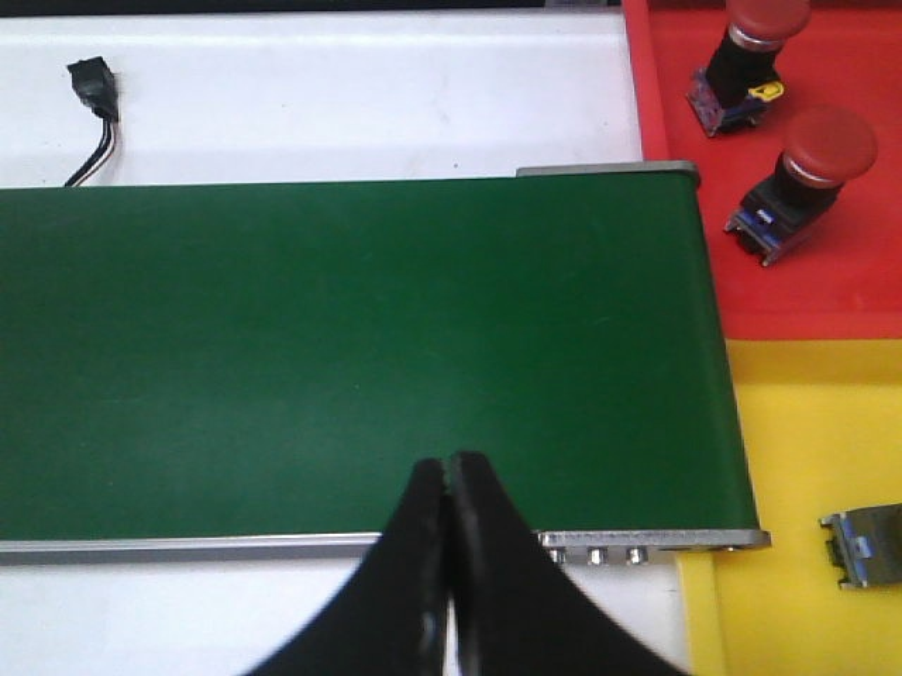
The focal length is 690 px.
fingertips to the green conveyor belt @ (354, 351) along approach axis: 15.4 centimetres
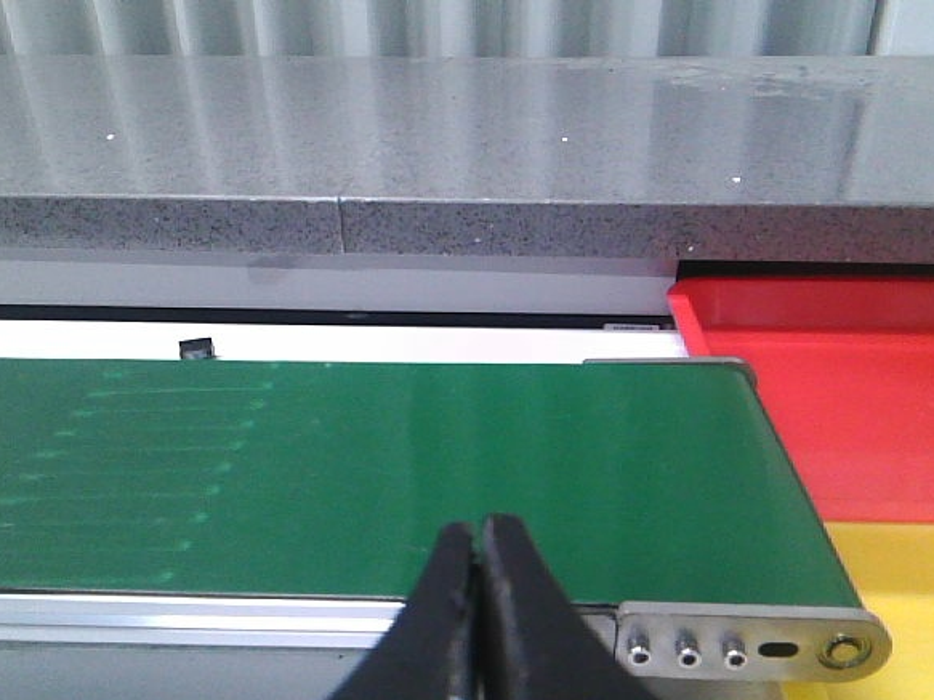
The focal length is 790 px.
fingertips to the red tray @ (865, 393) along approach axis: 34.4 centimetres
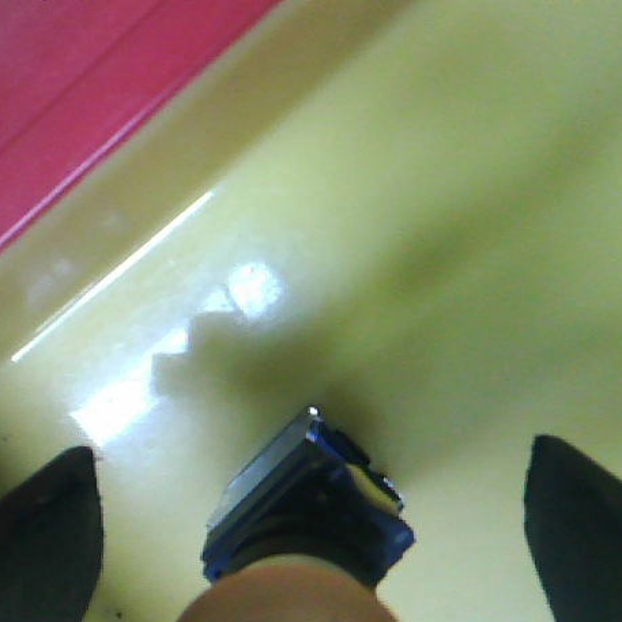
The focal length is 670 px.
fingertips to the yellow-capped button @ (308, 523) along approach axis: 1.2 centimetres
